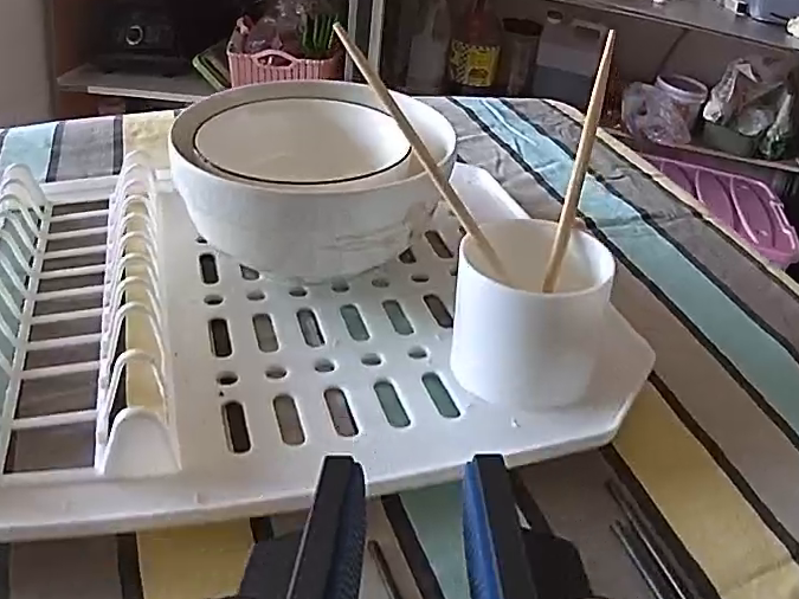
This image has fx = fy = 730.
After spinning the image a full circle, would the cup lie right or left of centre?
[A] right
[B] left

[A]

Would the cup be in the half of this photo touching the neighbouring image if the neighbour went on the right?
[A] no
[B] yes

[B]

